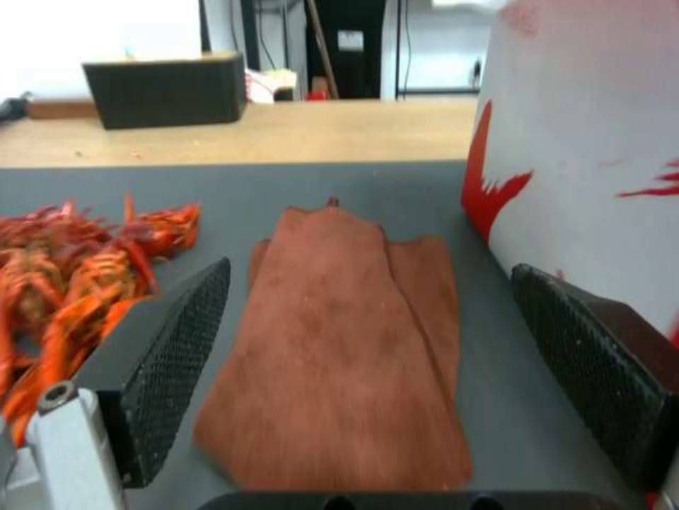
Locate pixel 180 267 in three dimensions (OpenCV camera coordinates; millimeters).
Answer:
(-142, 7, 308)

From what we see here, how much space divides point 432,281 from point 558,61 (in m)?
0.13

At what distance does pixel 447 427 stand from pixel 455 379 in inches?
1.49

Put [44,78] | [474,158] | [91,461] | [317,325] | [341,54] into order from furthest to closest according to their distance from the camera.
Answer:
[341,54], [44,78], [474,158], [317,325], [91,461]

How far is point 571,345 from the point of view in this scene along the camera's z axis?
0.305ft

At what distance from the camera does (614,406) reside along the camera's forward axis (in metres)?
0.08

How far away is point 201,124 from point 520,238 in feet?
1.73

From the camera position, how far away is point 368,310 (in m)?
0.23

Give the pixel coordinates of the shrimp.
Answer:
[78, 262]

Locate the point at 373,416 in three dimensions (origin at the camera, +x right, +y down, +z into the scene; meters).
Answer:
(0.018, 0.062, 0.177)

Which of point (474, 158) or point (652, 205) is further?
point (474, 158)

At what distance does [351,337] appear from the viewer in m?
0.22

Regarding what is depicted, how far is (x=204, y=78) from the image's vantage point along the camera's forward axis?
55.7 centimetres

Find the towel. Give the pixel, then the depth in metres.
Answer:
[347, 340], 0.216 metres

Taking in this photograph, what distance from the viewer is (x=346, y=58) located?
249.0 centimetres

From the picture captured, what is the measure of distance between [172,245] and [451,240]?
256 mm

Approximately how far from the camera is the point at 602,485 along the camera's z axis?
0.17m

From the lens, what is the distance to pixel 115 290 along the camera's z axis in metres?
0.23

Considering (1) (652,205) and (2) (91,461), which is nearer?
(2) (91,461)

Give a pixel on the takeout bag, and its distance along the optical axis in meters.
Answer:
[586,163], 0.187 meters
